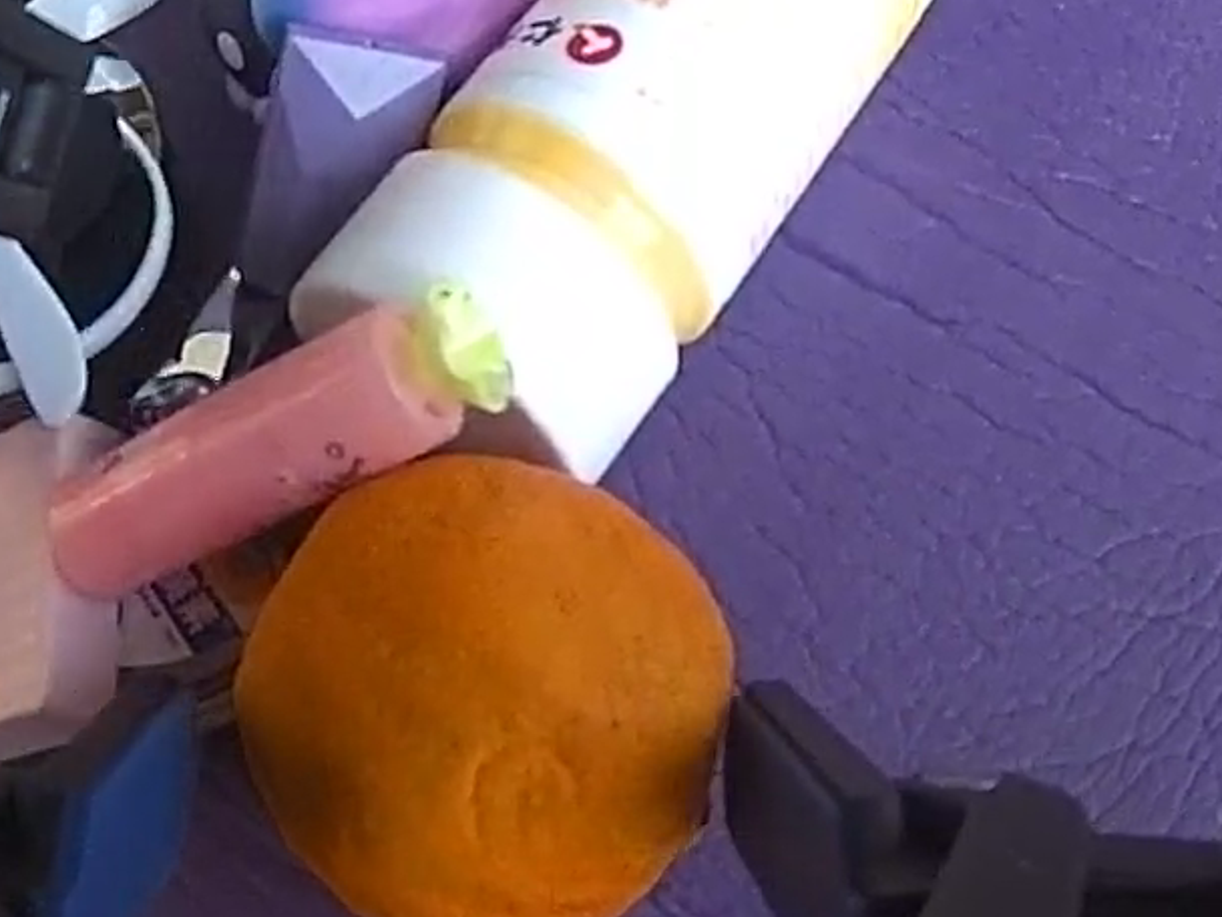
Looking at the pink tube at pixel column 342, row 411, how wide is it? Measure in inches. 0.6
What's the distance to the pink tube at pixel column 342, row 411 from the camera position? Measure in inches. 6.5
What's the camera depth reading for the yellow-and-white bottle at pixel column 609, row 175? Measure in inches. 7.1
